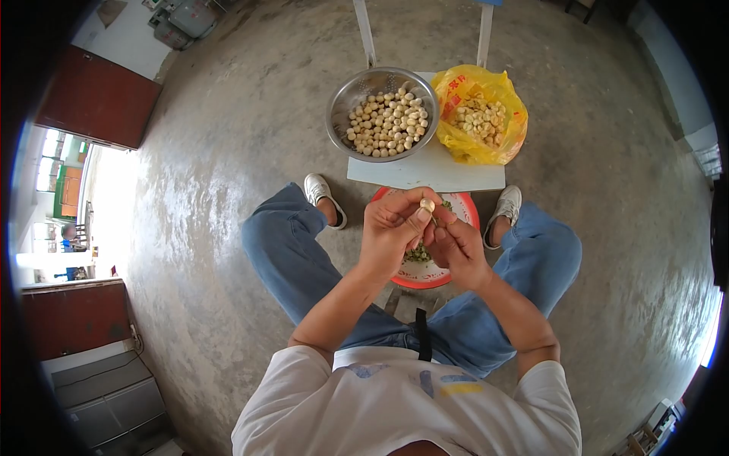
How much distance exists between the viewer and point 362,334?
0.442m

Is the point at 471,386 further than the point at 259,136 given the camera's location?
No

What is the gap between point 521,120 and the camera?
331mm

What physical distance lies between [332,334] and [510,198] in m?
0.669

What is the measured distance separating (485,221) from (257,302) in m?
0.961

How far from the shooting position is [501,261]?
16.42 inches

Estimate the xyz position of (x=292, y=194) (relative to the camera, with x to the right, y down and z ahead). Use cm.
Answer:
(-21.4, -10.1, 59.6)

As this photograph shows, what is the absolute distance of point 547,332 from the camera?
0.854 ft

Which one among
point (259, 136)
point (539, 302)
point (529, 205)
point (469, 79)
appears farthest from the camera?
point (259, 136)

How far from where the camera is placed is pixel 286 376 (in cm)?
22.5

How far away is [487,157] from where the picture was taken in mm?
365

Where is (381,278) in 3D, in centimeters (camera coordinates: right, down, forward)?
(1.0, 5.3, 26.3)

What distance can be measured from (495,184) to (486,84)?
0.650ft

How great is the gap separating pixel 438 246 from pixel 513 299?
0.467 feet

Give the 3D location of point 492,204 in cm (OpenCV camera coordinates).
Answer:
(40.3, -9.2, 71.1)

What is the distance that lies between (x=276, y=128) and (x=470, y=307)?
3.208ft

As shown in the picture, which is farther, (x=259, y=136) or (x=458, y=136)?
(x=259, y=136)

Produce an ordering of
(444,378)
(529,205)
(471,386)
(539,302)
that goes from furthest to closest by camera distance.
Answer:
(529,205) > (539,302) > (444,378) > (471,386)

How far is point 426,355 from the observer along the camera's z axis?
1.162 feet

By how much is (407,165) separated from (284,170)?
61.4cm

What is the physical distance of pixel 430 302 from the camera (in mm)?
758

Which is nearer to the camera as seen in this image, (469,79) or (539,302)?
(539,302)

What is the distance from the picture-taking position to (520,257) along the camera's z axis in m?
0.361
